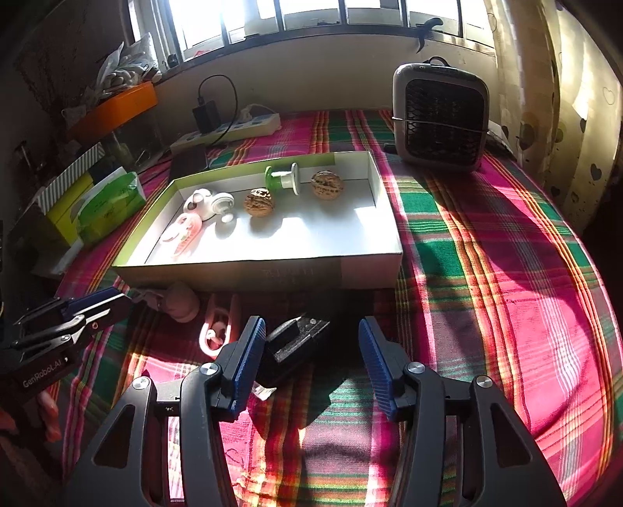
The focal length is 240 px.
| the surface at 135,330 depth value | 16.4 centimetres |
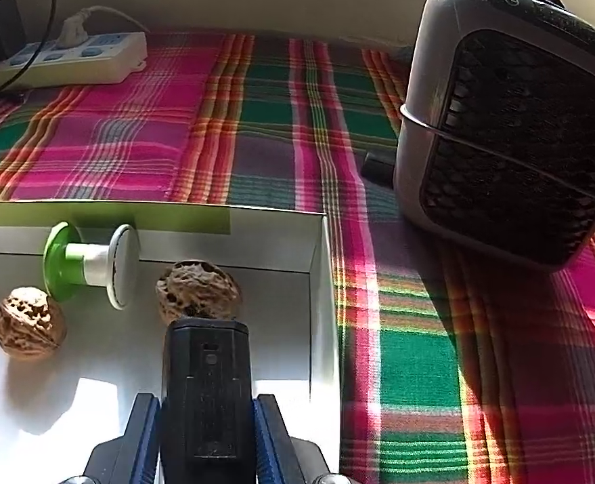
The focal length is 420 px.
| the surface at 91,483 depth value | 6.5 centimetres |
